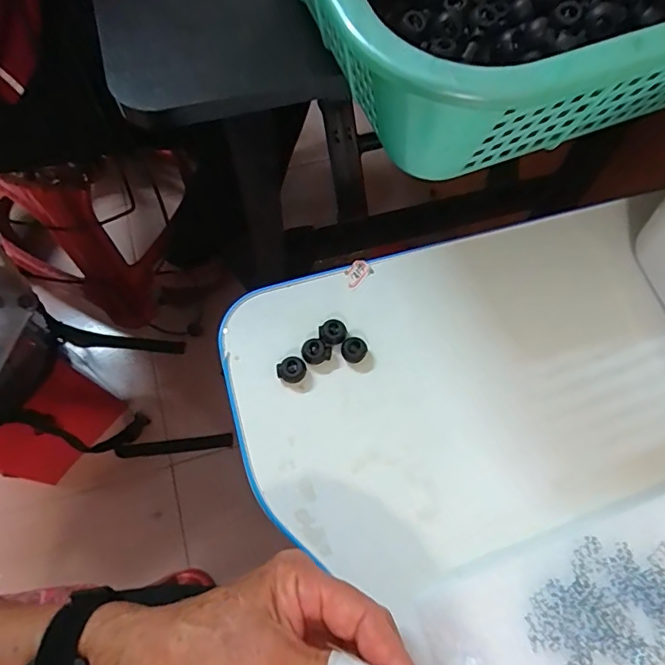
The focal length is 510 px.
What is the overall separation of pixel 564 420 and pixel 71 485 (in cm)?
91.2

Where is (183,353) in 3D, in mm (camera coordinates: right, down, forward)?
(-300, 43, 1040)

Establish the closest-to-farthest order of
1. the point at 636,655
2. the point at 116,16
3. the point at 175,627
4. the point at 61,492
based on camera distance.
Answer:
the point at 175,627
the point at 636,655
the point at 116,16
the point at 61,492

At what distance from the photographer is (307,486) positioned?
32.6 cm

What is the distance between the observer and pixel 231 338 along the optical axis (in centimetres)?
36.0

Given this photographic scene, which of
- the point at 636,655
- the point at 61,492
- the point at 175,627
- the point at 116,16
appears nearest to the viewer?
the point at 175,627

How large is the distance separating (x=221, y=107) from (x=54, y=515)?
90.3cm

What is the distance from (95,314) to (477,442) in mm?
947

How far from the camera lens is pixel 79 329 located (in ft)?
3.461

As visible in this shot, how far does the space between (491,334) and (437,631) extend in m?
0.195

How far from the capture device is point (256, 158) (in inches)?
33.96

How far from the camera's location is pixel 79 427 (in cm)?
88.6

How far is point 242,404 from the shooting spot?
34.7 centimetres

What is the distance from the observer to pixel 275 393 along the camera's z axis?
1.145ft

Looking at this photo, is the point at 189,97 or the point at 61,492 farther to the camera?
the point at 61,492

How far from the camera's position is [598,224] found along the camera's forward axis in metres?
0.399

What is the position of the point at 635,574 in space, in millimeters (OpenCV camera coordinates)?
(176, 140, 299)

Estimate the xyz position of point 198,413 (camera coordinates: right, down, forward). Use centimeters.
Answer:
(-25.9, 15.6, 99.3)

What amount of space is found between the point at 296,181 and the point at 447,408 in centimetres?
103.7

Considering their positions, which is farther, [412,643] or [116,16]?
[116,16]

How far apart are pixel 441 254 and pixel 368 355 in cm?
9.8

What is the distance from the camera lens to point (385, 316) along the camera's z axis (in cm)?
37.2
